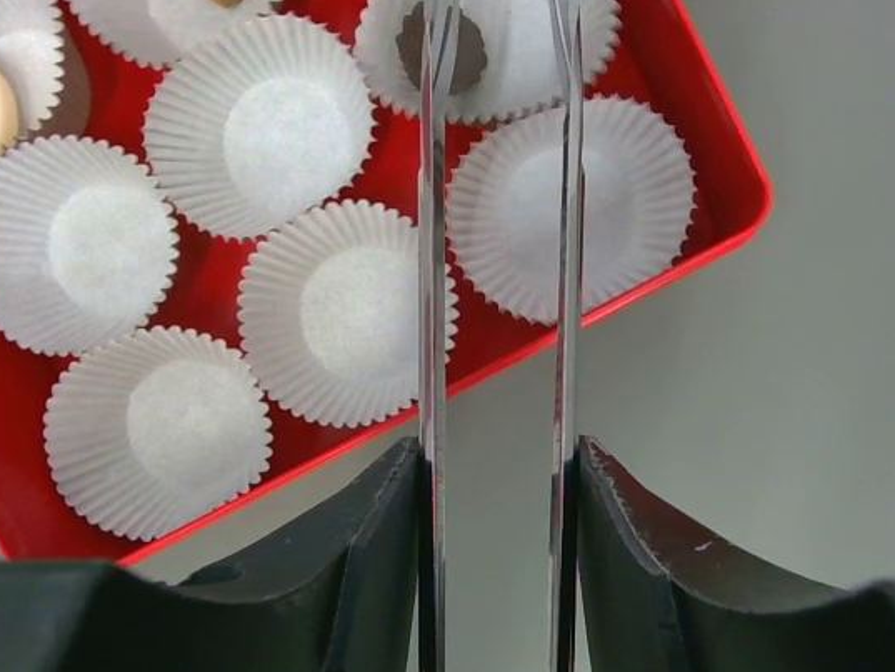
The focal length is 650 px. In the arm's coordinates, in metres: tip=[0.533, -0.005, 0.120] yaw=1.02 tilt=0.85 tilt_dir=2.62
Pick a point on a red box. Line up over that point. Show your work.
Red box: at (660, 67)
Where the gripper would land: (511, 415)
Error right in the picture ≈ 0.048 m
Error up in the picture ≈ 0.111 m
Picture right, in the arm's axes = (cos(yaw), sin(yaw)) = (cos(1.02), sin(1.02)) = (0.523, 0.852)
Picture up, in the arm's axes = (-sin(yaw), cos(yaw)) = (-0.852, 0.523)
Move = error right · picture right + error up · picture up = 0.048 · (0.523, 0.852) + 0.111 · (-0.852, 0.523) = (-0.069, 0.099) m
Goal = tip + move = (0.533, -0.005) + (-0.069, 0.099) = (0.464, 0.094) m
Length of the move = √((-0.069)² + 0.099²) = 0.121 m
Lined up before the move (within 0.02 m)? 0.121 ≥ 0.02, so no
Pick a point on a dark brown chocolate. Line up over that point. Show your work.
Dark brown chocolate: at (472, 59)
Where the gripper would land: (511, 415)
Error right in the picture ≈ -0.010 m
Error up in the picture ≈ 0.118 m
Picture right, in the arm's axes = (cos(yaw), sin(yaw)) = (cos(1.02), sin(1.02)) = (0.523, 0.852)
Picture up, in the arm's axes = (-sin(yaw), cos(yaw)) = (-0.852, 0.523)
Move = error right · picture right + error up · picture up = -0.010 · (0.523, 0.852) + 0.118 · (-0.852, 0.523) = (-0.106, 0.053) m
Goal = tip + move = (0.533, -0.005) + (-0.106, 0.053) = (0.427, 0.048) m
Length of the move = √((-0.106)² + 0.053²) = 0.119 m
Lined up before the move (within 0.02 m)? 0.119 ≥ 0.02, so no
